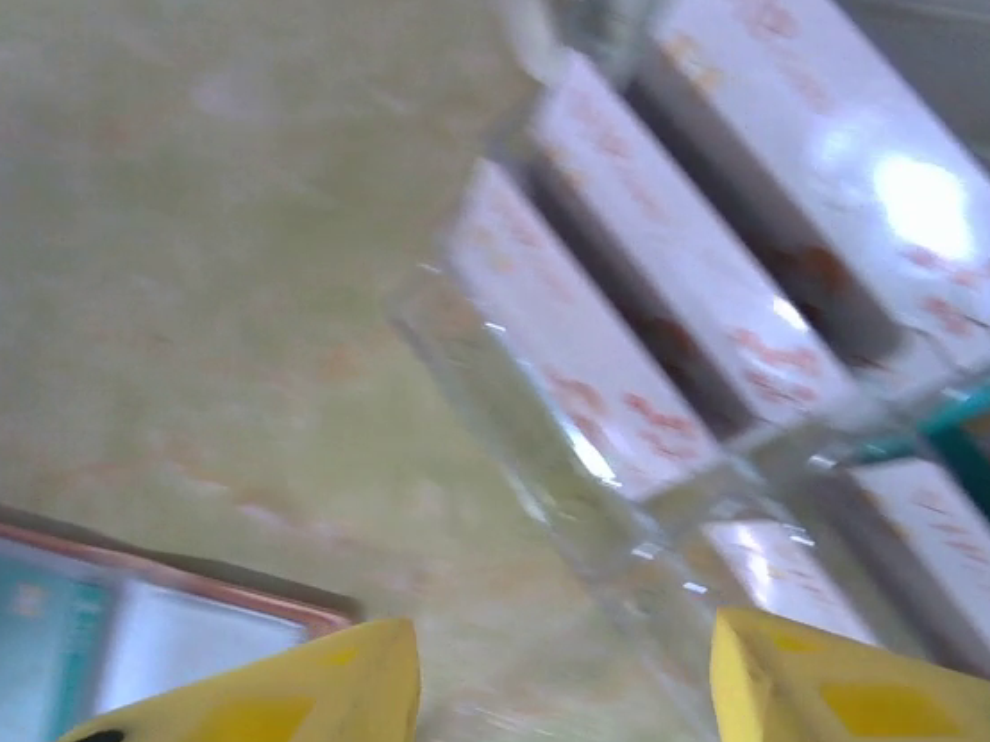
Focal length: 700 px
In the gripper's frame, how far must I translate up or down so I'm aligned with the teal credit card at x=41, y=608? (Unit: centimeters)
down 9.7
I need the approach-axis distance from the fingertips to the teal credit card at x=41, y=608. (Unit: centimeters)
10.8
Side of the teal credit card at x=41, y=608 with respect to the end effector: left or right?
left
